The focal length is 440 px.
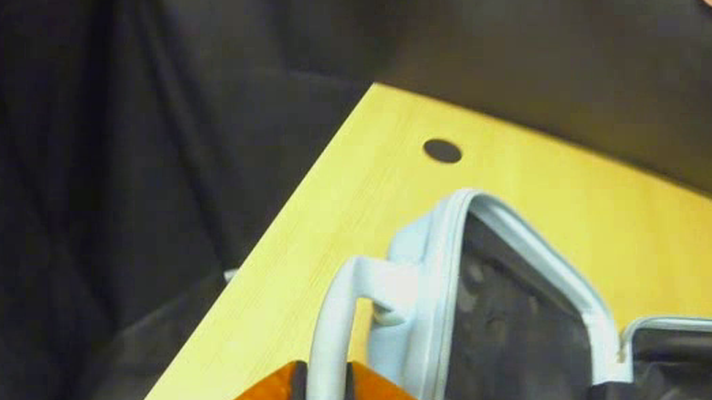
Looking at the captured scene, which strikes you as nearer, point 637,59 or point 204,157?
point 637,59

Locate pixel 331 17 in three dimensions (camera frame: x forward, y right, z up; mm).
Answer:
(595, -33, 309)

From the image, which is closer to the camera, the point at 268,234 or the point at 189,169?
the point at 268,234

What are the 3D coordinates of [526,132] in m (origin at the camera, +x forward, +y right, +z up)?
(0.648, 0.272, 0.119)

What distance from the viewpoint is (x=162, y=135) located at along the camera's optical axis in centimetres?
69.7

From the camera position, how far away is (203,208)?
855mm

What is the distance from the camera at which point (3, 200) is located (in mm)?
428

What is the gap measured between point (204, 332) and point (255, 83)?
0.50m

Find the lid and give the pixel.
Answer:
[494, 313]

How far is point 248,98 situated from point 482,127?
0.39 metres

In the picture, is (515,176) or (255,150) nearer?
(515,176)

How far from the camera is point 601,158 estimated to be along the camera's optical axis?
2.054 ft

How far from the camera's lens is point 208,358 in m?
0.32

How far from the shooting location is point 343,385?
12.3 centimetres

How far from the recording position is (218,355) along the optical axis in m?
0.32

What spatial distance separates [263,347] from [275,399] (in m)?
0.24

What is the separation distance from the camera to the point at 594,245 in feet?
1.58

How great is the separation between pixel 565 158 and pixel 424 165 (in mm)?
244
